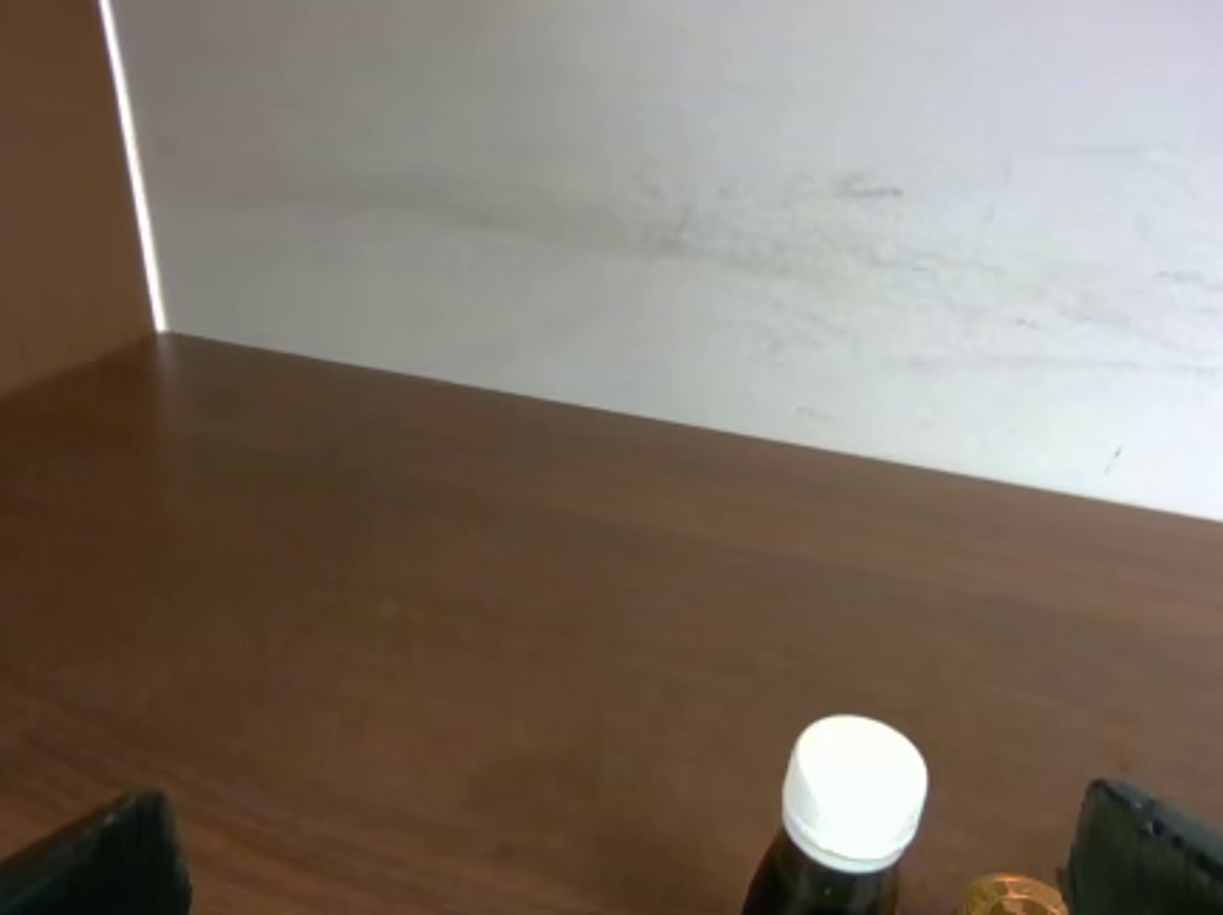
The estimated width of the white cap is 2.9 cm.
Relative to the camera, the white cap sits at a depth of 20.0 cm.
